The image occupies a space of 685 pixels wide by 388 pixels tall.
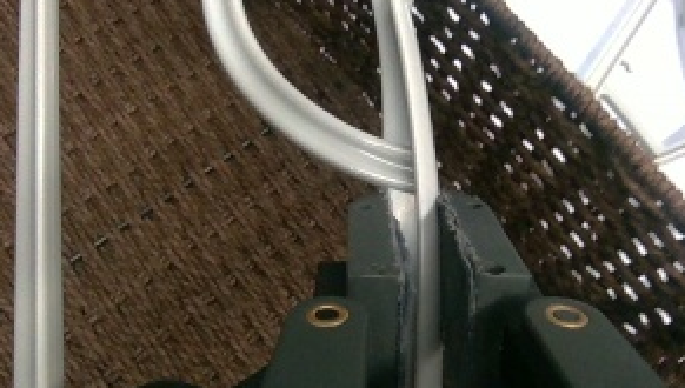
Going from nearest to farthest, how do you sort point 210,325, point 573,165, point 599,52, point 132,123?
1. point 573,165
2. point 210,325
3. point 132,123
4. point 599,52

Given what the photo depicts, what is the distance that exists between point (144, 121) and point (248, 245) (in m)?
0.084

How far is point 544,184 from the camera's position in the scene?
0.191 m

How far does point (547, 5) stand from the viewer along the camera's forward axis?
0.327 m

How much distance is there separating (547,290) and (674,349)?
6.0 cm

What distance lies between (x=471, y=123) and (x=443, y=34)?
3.8cm

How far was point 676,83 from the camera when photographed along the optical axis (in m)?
0.313

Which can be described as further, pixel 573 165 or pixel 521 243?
pixel 521 243

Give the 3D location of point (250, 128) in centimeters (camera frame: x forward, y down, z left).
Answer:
(26.8, -3.4, 4.7)

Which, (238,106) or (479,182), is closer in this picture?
(479,182)

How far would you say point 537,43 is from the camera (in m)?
0.161

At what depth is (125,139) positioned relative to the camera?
0.260 meters

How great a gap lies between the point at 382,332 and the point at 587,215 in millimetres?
132

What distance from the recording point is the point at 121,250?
241 millimetres

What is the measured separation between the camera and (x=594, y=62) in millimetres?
313

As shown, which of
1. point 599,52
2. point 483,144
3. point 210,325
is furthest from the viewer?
point 599,52

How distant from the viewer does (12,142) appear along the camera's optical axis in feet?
0.838

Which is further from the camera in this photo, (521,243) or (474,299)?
(521,243)

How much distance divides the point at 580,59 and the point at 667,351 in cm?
19.9

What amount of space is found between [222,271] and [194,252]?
16mm

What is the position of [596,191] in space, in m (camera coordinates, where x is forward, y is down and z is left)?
(0.171, -0.001, -0.087)

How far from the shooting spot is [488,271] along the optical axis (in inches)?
3.09

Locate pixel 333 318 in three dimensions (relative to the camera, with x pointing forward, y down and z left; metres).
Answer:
(0.072, 0.018, 0.001)
